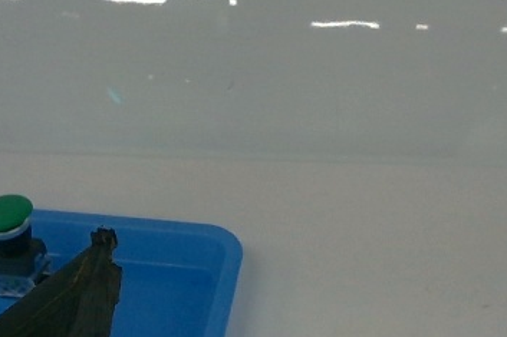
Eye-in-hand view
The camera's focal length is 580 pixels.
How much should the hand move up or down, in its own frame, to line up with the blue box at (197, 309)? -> 25.8 centimeters down
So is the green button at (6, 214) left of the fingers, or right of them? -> left
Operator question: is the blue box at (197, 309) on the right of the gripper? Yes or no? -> no
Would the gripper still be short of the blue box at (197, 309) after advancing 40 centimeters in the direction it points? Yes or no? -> no
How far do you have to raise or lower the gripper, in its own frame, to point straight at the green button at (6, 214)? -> 17.6 centimeters down
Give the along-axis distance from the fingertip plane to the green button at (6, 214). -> 23.7 centimeters
